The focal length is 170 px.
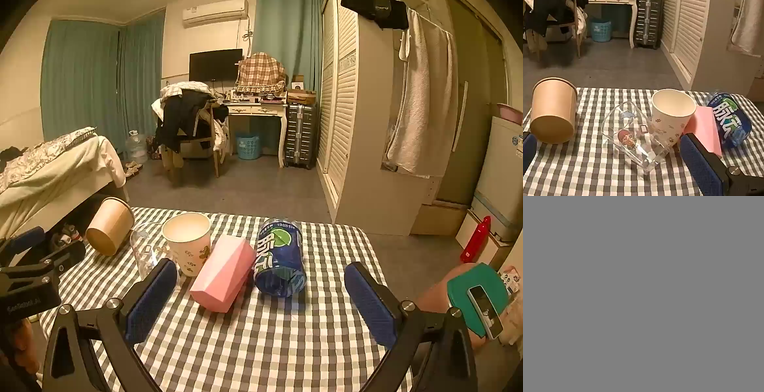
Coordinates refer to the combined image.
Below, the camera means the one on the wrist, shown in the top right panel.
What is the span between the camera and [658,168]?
0.252m

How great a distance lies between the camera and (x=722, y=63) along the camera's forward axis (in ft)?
3.770

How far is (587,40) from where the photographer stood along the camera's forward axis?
2210 millimetres

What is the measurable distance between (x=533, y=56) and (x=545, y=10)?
775 millimetres

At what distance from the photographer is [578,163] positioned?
0.768 feet

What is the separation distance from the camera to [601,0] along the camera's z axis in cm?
175.6

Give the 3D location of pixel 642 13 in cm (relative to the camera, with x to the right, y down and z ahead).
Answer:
(2.5, -101.4, 191.8)

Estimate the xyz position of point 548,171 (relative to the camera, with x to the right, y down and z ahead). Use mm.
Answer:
(-132, 111, 210)

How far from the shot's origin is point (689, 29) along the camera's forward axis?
4.629 feet

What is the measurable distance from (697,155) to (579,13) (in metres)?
1.749

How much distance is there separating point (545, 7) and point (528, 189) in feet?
4.478

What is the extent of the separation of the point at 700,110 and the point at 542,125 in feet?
0.830

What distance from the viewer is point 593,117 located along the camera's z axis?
325 millimetres

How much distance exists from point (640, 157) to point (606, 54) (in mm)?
1797

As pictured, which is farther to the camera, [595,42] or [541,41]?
[595,42]

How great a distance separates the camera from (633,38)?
7.043 feet

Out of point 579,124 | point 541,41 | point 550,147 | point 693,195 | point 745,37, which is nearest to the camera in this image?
point 693,195

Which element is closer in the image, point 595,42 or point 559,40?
point 559,40

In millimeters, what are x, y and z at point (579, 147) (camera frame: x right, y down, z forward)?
(-100, 82, 259)

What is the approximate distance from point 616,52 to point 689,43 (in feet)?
3.004

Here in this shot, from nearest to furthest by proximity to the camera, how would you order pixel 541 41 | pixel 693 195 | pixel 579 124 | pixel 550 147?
pixel 693 195, pixel 550 147, pixel 579 124, pixel 541 41

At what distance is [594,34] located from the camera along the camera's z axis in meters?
2.169

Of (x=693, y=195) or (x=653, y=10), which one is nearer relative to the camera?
(x=693, y=195)
